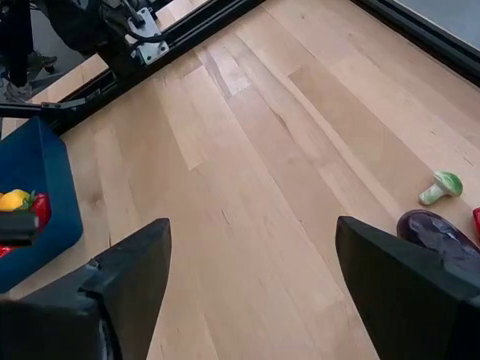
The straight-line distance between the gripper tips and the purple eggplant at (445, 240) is 23.5 cm.
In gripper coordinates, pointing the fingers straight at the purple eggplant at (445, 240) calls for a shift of 17.5 cm to the right and 8.3 cm down.
